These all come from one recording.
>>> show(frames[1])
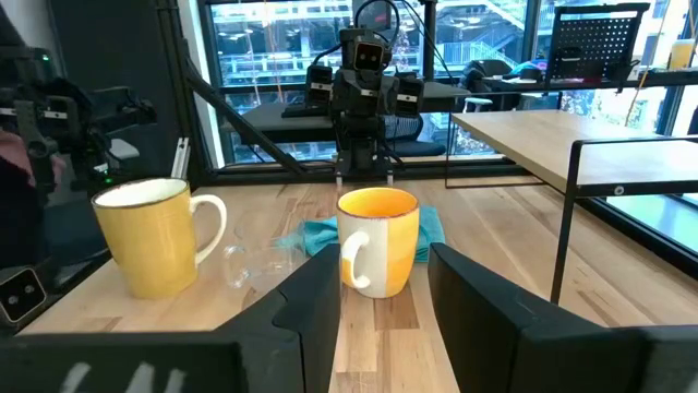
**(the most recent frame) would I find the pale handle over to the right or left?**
left

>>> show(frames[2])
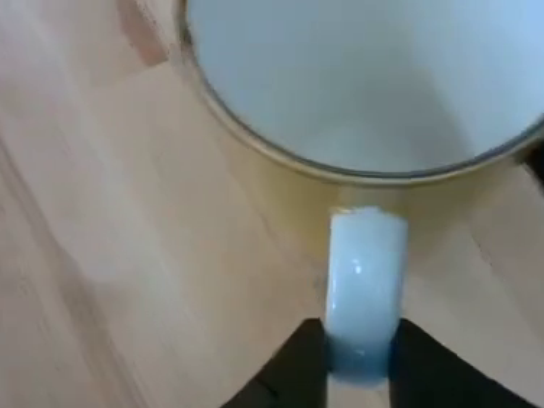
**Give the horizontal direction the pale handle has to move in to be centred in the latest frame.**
left

